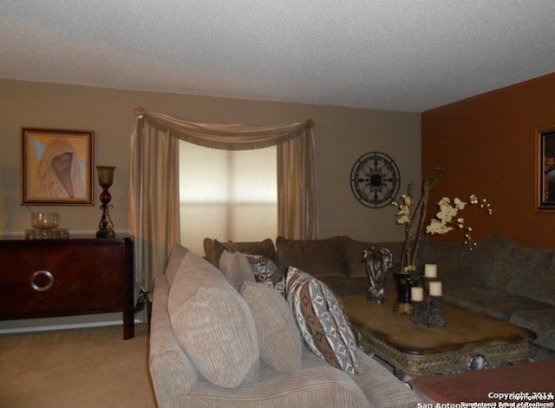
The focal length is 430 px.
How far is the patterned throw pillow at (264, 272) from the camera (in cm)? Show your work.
Edges: (243, 254), (284, 296)
Actual span ≈ 40.6 cm
Span in the image = √((284 - 243)² + (296 - 254)²) = 59 px
Distance = focal length · actual span / span in the image = 430 · 40.6 / 59 = 295.9 cm
